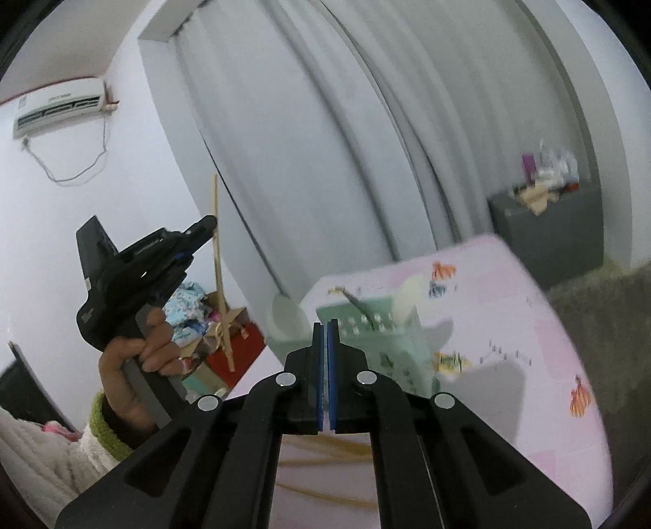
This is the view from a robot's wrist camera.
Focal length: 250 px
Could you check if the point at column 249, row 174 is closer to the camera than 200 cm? Yes.
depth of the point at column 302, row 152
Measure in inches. I'd say 43.2 in.
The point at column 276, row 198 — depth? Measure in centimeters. 125.2 cm or so.
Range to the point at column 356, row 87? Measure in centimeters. 85.9 cm.
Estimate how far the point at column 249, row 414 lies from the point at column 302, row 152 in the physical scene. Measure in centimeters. That's roughly 119.7 cm.
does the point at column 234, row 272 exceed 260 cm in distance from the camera No.
